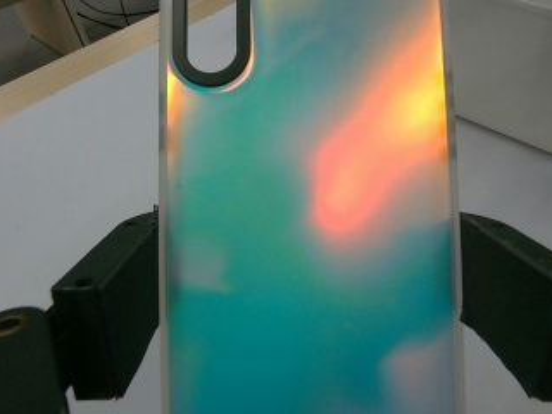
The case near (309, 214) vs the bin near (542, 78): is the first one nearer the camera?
yes
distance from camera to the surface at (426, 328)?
8.4 centimeters
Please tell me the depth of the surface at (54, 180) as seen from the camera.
27.3 centimeters
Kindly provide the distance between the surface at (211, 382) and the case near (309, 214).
4.2 centimeters
